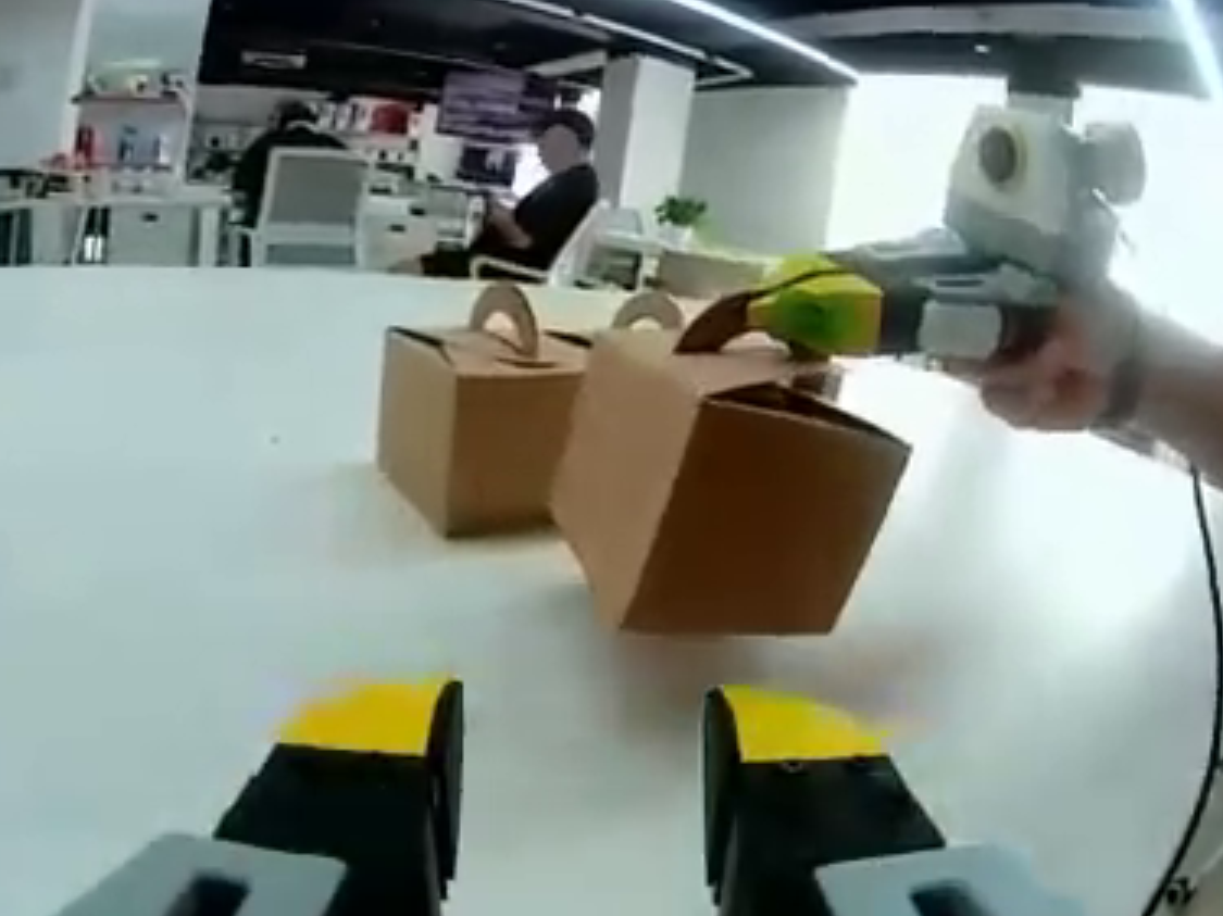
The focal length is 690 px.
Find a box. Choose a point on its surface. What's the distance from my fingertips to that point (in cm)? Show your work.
Where the fingertips would meet: pixel (555, 643), depth ≈ 12.4 cm
Box: pixel (722, 497), depth ≈ 20.7 cm
Ahead = object depth - fingertip depth = 20.7 - 12.4 = 8.3 cm
Right of the fingertips ≈ 5.0 cm
Down from the fingertips ≈ -1.4 cm
Straight-line distance = sqrt(ahead^2 + right^2 + down^2) = sqrt(8.3^2 + 5.0^2 + (-1.4)^2) = 9.8 cm
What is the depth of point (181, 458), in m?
0.35
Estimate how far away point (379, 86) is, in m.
5.34
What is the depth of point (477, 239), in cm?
263.1
